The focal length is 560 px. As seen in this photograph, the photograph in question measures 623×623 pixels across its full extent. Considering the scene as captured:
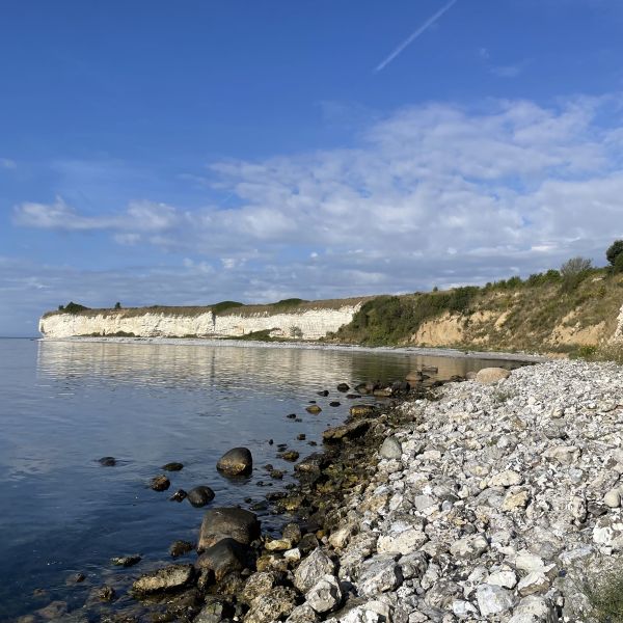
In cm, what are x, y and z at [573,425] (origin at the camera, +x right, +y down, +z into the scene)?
(624, 270, 1336)

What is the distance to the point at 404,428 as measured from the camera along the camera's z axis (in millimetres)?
19688

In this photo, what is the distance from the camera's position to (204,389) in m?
35.3

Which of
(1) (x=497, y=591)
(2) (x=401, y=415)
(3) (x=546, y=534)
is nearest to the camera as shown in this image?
(1) (x=497, y=591)

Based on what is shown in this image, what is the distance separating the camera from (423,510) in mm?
10289

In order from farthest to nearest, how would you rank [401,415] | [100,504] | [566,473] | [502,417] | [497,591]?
[401,415], [502,417], [100,504], [566,473], [497,591]

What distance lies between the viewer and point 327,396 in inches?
1278

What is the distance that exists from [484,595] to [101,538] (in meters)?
7.93

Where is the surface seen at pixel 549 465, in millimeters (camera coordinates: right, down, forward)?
(4654, 3011, 10969)

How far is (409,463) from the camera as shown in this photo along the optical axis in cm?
1401

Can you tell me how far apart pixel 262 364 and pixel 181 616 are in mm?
46232

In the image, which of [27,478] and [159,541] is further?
[27,478]

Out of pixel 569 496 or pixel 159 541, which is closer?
pixel 569 496

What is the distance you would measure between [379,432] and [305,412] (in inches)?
283

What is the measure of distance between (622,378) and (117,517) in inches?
625

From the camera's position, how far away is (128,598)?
902cm

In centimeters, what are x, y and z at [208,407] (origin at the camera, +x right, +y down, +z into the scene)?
(-519, 483, 2822)

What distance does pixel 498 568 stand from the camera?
7.54m

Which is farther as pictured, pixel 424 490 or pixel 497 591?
pixel 424 490

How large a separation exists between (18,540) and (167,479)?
176 inches

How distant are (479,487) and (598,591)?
466cm

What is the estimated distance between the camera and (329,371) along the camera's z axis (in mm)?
48188

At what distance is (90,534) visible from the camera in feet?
38.2
